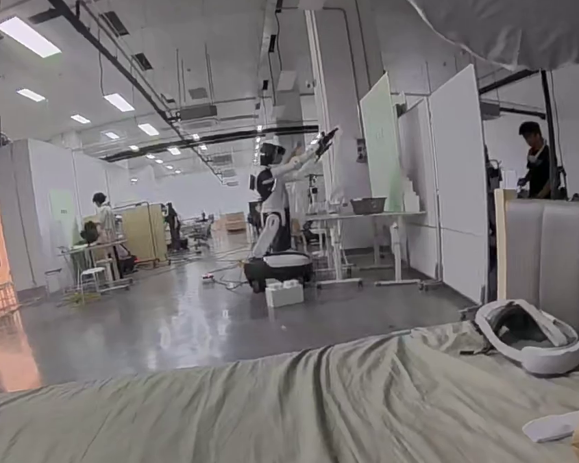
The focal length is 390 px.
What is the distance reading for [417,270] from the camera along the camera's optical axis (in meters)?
4.08

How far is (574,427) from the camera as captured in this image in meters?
0.45

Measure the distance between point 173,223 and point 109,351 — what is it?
4080 millimetres

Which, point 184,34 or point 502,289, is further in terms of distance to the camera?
point 184,34

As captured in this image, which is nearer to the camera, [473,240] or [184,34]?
[473,240]

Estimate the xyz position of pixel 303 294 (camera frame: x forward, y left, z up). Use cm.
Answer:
(370.0, -13.2, -59.4)

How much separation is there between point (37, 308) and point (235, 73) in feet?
18.18

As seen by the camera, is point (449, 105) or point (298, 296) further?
point (298, 296)

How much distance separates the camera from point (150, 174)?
701.8cm

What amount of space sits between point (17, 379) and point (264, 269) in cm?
250.4

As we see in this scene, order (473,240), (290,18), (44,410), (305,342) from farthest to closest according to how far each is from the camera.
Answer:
(290,18) → (473,240) → (305,342) → (44,410)

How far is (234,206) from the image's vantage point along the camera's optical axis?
7.16 metres

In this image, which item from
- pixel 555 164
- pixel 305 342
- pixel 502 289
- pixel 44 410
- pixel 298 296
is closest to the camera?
pixel 44 410

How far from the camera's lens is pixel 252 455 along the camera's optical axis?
0.52 m

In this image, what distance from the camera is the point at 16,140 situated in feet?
19.54

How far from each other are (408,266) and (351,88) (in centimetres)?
312.0

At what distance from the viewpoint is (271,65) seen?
279.45 inches

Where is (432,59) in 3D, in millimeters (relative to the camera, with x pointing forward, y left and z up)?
(6803, -2600, 3387)

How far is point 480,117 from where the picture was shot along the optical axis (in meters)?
2.39

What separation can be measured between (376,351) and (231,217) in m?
6.03

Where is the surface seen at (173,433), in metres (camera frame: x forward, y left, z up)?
(0.598, 0.209, -0.347)

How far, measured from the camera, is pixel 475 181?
257.2cm

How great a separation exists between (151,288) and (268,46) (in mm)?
4739
